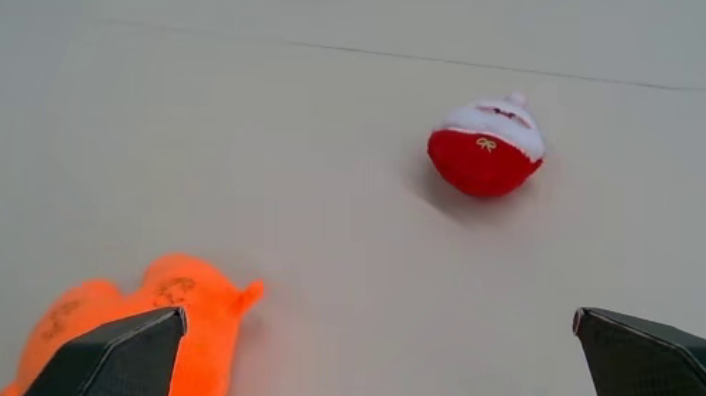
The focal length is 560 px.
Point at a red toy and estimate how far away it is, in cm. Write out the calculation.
Location: (487, 147)
Opposite edges: (437, 171), (537, 127)
Span in pixels = sqrt((537 - 437)**2 + (171 - 127)**2) = 109 px
True span ~ 5.2 cm
Depth = focal length * true span / span in pixels = 560 * 5.2 / 109 = 26.7 cm
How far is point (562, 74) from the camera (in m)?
0.344
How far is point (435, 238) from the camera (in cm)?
28.0
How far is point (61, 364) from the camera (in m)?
0.072
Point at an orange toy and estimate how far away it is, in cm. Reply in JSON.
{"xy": [186, 282], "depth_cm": 22.5}
